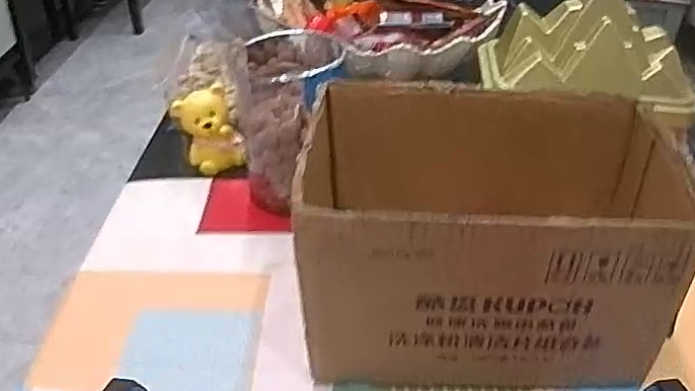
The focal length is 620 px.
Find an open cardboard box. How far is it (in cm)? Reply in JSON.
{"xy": [491, 274], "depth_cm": 33.7}
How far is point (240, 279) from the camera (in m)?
0.49
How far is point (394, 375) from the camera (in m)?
0.40
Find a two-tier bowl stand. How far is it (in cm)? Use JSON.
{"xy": [376, 10], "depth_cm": 63.2}
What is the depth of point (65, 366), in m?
0.41
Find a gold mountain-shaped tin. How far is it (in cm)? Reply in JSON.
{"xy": [585, 52], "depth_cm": 51.6}
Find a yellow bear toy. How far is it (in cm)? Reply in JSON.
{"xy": [209, 131], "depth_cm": 58.1}
